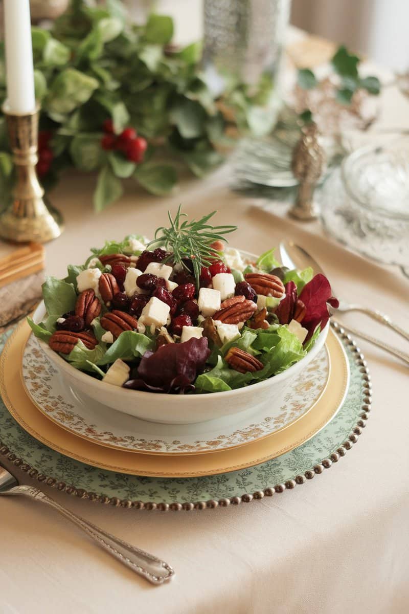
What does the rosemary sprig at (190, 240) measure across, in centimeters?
5.2 centimeters.

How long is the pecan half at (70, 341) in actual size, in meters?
0.031 meters.

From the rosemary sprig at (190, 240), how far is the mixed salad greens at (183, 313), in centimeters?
5.9 centimeters.

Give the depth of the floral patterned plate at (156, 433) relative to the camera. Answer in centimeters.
70.4 centimeters.

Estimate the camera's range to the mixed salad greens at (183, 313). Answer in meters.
0.725 meters.

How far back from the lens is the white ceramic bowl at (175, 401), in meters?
0.667 meters.

